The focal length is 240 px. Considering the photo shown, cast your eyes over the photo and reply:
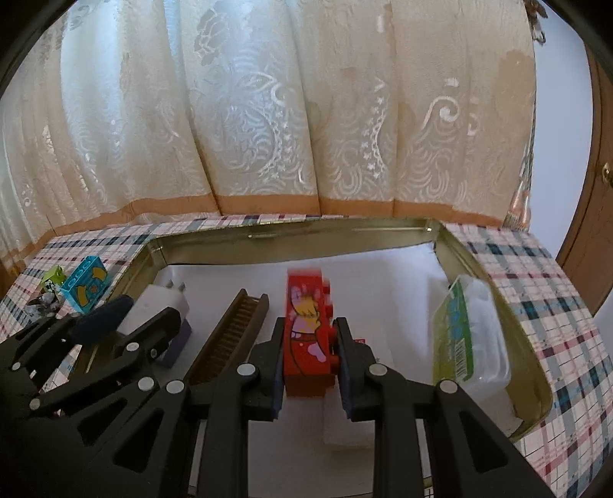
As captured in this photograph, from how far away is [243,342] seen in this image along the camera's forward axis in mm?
144

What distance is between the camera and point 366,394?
6.9 centimetres

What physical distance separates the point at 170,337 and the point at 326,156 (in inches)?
9.67

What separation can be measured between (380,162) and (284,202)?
13.3cm

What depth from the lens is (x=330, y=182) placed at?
0.28 m

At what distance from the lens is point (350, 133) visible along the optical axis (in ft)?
0.77

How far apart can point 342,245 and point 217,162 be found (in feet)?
0.65

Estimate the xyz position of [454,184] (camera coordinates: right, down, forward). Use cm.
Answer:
(19.0, -10.4, 25.3)

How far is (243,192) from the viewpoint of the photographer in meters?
0.30

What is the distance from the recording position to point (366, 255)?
0.724ft

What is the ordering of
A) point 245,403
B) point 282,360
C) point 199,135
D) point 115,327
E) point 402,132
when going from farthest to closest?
point 199,135 > point 402,132 > point 115,327 > point 282,360 > point 245,403

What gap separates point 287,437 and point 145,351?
90mm

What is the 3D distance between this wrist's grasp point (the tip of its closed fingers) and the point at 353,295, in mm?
72

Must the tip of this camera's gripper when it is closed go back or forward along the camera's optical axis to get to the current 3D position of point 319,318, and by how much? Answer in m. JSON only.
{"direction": "back", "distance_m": 0.026}

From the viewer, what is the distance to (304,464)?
0.10 meters

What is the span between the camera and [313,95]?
0.21 meters

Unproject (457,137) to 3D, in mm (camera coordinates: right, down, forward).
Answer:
(174, -149, 206)

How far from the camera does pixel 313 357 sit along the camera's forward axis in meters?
0.09

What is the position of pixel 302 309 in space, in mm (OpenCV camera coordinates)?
(-3, 21, 106)

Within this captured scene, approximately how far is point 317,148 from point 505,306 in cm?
24.9

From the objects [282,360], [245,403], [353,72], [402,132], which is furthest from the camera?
[402,132]

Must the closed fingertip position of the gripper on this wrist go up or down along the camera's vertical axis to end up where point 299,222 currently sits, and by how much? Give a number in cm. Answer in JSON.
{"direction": "up", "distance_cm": 7.3}

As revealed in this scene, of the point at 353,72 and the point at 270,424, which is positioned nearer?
the point at 270,424

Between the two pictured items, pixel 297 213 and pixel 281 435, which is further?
pixel 297 213

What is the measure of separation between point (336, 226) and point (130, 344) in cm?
18.4

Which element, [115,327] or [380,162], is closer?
[115,327]

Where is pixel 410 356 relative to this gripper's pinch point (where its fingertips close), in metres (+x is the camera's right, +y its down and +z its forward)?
(0.070, 0.029, 0.016)
